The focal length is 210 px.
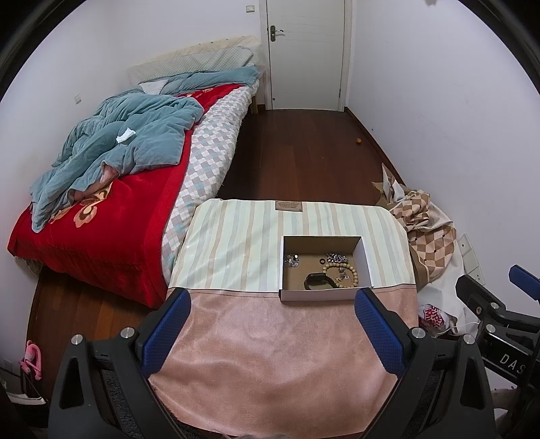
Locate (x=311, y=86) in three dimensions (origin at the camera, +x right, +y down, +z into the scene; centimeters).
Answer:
(44.3, -159.3, 188.6)

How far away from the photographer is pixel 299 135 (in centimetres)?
171.3

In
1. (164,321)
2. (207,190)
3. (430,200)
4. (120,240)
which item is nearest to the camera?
(164,321)

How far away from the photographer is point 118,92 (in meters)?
1.571

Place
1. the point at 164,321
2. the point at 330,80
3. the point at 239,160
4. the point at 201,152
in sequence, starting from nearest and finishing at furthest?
the point at 164,321 < the point at 201,152 < the point at 239,160 < the point at 330,80

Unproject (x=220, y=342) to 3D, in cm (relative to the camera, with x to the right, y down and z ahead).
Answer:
(-10.1, 22.6, 36.0)

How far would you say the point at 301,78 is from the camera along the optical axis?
5.940 ft

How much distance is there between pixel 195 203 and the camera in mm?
587

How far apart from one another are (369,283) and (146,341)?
391mm

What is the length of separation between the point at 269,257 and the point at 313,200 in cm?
82.9

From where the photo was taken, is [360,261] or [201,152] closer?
[360,261]

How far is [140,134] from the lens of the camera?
0.658 metres

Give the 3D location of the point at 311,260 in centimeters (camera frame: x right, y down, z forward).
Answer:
(9.1, 7.2, 47.0)

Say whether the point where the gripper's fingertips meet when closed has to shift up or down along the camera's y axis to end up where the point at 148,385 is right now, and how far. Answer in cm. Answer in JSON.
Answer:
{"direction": "down", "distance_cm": 1.6}

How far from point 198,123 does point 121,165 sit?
0.435 metres

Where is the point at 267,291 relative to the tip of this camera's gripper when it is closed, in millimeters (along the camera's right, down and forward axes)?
(-9, 98, 298)

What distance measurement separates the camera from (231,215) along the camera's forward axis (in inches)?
21.98

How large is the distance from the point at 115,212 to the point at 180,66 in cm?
199.1

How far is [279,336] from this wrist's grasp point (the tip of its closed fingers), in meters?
0.297

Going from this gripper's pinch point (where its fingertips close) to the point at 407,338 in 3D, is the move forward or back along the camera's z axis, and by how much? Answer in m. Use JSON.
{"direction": "back", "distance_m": 0.066}

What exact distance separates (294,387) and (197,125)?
105.2 centimetres

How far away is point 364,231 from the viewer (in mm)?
511

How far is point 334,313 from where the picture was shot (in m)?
0.391

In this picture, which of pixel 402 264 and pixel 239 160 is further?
pixel 239 160

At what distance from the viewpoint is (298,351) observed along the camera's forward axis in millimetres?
348

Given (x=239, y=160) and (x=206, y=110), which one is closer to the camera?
(x=206, y=110)

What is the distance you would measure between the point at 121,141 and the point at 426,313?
1457 millimetres
